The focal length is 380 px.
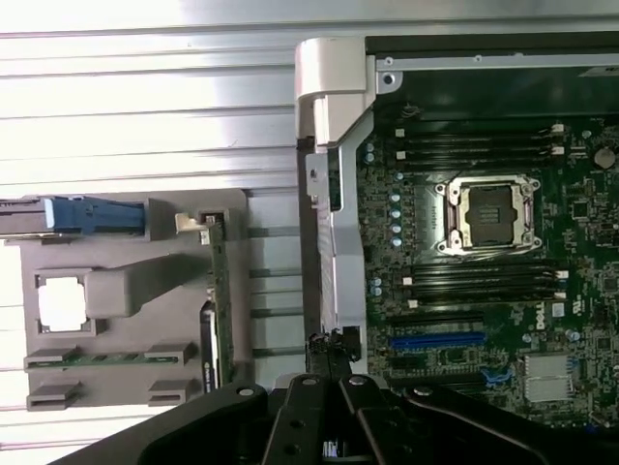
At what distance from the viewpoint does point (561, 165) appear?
36.3 cm

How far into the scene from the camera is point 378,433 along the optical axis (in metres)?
0.080

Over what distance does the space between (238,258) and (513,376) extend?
29.3 centimetres

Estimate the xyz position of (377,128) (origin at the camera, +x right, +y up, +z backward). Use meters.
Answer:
(0.064, 0.101, -0.355)

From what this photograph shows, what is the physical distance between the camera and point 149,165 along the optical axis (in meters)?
0.371

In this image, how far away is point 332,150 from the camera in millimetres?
223

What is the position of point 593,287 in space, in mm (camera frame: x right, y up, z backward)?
(279, -49, -369)

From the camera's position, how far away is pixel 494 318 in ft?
1.205

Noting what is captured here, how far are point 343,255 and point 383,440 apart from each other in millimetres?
136

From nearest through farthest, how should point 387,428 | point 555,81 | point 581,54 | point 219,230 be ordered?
point 387,428
point 581,54
point 555,81
point 219,230

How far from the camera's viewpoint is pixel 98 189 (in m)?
0.370

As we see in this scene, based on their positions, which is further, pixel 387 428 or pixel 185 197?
pixel 185 197

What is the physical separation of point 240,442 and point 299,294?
0.283m

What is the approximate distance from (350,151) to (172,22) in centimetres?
26.1

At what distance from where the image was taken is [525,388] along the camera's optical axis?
0.367 metres

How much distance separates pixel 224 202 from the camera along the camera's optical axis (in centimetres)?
36.9

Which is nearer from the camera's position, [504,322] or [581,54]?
[581,54]

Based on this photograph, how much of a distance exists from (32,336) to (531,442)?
428 millimetres

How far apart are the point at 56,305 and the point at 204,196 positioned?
170 mm

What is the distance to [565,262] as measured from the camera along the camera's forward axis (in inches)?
14.31

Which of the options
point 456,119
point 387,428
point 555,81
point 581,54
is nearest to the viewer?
point 387,428

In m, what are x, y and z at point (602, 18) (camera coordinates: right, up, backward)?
(0.286, 0.213, -0.369)

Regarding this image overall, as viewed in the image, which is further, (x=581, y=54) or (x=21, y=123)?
(x=21, y=123)
